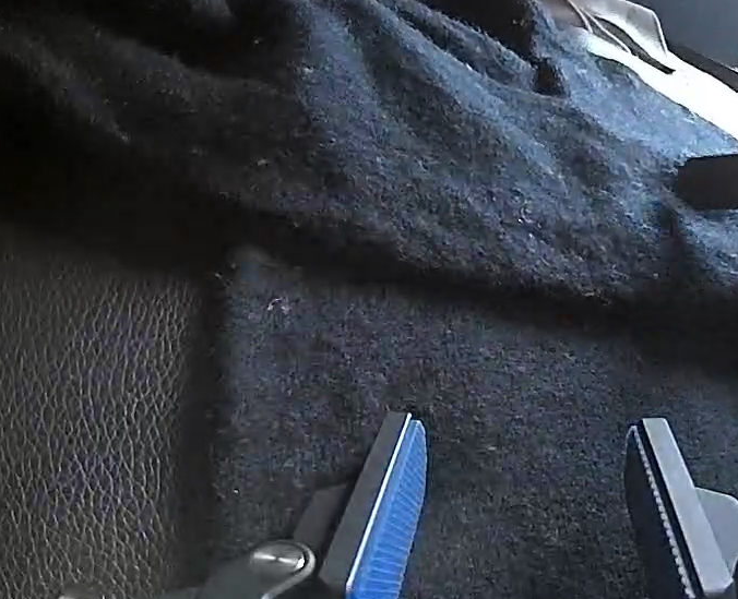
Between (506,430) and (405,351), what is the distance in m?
0.027

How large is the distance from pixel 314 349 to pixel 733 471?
11.3cm

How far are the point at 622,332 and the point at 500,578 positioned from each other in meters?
0.090

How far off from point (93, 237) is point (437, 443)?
3.38 inches

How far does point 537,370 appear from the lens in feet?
0.511

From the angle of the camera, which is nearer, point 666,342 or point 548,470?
point 548,470

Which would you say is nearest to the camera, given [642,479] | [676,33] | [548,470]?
[642,479]

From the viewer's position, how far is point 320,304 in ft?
0.475

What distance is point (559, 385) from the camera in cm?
15.5

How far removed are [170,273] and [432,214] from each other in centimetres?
6.4

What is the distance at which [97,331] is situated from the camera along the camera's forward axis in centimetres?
12.5

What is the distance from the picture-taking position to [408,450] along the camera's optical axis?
0.354 feet

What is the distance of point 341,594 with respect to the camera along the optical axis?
0.074 m

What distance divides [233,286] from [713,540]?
102 millimetres

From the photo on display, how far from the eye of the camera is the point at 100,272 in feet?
0.442

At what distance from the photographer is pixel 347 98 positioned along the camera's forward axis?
0.160 m

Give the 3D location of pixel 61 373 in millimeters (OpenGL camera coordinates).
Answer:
(-58, -14, -116)

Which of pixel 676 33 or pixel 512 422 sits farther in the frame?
pixel 676 33

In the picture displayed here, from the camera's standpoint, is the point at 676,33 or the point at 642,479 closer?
the point at 642,479

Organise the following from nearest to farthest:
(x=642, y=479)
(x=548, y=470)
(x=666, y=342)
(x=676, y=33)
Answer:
1. (x=642, y=479)
2. (x=548, y=470)
3. (x=666, y=342)
4. (x=676, y=33)

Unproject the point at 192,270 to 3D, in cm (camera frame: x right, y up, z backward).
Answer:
(-3.9, 0.6, -14.4)

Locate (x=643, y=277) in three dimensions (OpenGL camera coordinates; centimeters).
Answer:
(7.7, 0.6, -17.8)

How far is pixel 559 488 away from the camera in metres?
0.134
